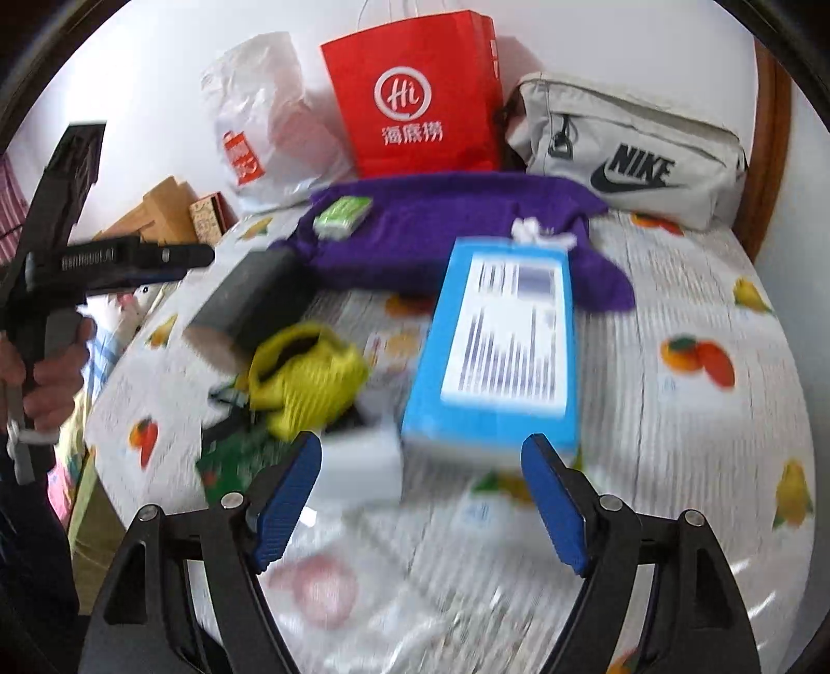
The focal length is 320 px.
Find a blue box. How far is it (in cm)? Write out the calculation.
Position in the image: (498, 342)
Edge pixels: (420, 355), (577, 352)
Apparent size = sqrt((577 - 420)^2 + (355 - 352)^2) = 157 px
True size: about 8.8 cm
Depth = focal length * true size / apparent size = 320 * 8.8 / 157 = 17.9 cm
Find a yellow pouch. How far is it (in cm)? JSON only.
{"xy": [306, 373], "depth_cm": 15.5}
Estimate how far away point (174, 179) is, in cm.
66.5
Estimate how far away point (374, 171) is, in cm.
46.6
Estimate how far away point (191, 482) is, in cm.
20.5
